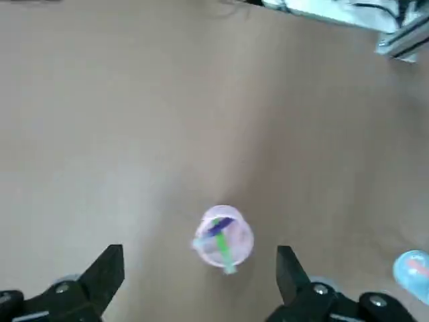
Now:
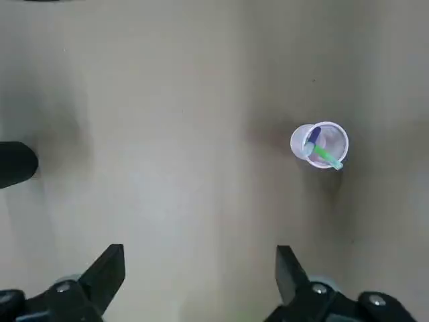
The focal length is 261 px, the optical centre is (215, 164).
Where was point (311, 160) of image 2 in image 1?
[205, 252]
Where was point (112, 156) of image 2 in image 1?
[7, 178]
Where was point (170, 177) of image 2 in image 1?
[64, 219]
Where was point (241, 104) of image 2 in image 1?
[162, 163]
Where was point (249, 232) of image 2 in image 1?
[134, 306]
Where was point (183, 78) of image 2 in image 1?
[107, 118]
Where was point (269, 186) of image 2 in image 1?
[170, 260]
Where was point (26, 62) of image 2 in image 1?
out of view
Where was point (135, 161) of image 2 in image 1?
[30, 190]
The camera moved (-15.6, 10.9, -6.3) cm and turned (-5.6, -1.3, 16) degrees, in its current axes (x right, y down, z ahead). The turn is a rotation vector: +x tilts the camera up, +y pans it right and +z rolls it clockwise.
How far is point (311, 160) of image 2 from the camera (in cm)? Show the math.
In image 1: (205, 252)
Lens distortion: small
With the camera's turn undone = (205, 252) rotated by (5.6, 1.3, -16) degrees = (232, 223)
Parallax in x = 232 − 311 = -79 px
Pixels from centre = 232 − 215 = 17 px
Depth = (focal length × move right − pixels from centre × move ahead) / parallax = (261 × (-15.6) − 17 × (-6.3)) / (-79) = (-4071.6 − (-107.1)) / (-79) = -3964.5 / (-79) = 50.2 cm
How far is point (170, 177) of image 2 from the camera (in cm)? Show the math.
In image 1: (64, 219)
Lens distortion: small
With the camera's turn undone = (64, 219) rotated by (5.6, 1.3, -16) degrees = (92, 230)
Parallax in x = 92 − 170 = -78 px
Pixels from centre = 92 − 215 = -123 px
Depth = (focal length × move right − pixels from centre × move ahead) / parallax = (261 × (-15.6) − (-123) × (-6.3)) / (-78) = (-4071.6 − 774.9) / (-78) = -4846.5 / (-78) = 62.1 cm
